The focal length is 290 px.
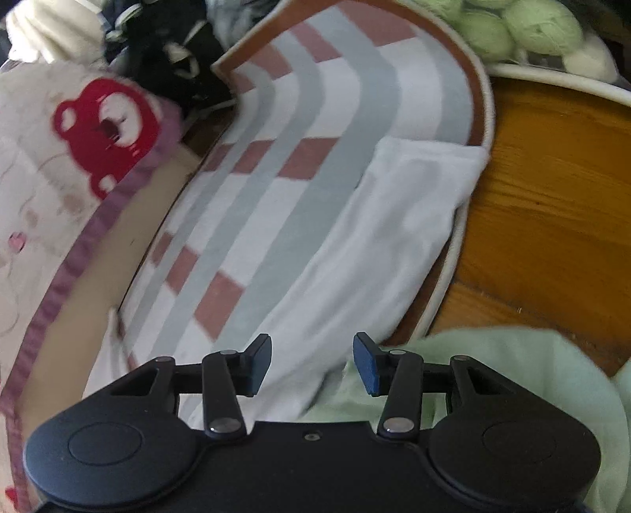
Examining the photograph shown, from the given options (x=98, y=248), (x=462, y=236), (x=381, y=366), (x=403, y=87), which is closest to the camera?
(x=381, y=366)

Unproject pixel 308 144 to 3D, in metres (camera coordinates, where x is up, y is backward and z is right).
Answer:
(0.158, -0.333, -0.007)

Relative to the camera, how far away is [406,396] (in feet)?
0.22

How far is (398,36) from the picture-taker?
223 millimetres

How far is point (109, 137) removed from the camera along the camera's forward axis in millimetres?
399

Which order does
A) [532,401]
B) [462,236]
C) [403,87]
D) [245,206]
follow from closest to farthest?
1. [532,401]
2. [462,236]
3. [403,87]
4. [245,206]

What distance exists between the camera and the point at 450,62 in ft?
0.69

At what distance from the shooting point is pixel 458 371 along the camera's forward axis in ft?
0.26

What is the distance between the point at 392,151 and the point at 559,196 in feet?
0.49

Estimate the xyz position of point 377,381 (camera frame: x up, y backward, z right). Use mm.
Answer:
(-36, -94, 22)

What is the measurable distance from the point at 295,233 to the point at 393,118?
0.16 metres

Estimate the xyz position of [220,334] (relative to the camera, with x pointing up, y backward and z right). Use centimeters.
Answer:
(-5.8, -27.0, -9.0)

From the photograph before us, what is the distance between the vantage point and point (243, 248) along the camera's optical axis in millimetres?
308

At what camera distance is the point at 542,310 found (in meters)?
0.14

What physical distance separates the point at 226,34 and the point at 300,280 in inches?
17.33

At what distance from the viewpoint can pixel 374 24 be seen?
0.22 metres

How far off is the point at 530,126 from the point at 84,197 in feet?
2.16

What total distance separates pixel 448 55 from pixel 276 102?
32.1cm

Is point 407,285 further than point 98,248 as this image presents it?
No

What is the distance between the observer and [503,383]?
2.66 inches

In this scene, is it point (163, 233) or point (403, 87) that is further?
point (163, 233)

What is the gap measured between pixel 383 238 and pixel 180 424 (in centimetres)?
18.6

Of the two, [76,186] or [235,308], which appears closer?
[235,308]
